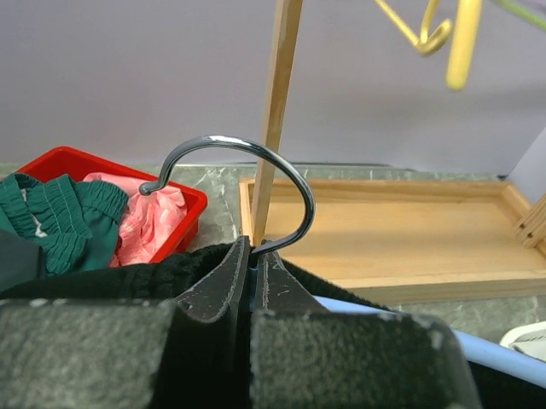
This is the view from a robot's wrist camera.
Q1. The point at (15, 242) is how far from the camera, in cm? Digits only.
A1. 35.7

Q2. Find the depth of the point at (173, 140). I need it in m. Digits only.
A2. 0.665

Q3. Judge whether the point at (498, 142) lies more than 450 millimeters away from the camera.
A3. Yes

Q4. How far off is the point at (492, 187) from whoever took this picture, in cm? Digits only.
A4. 68.6

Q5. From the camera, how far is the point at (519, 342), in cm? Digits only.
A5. 38.4

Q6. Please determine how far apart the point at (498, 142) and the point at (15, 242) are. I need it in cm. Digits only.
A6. 90.5

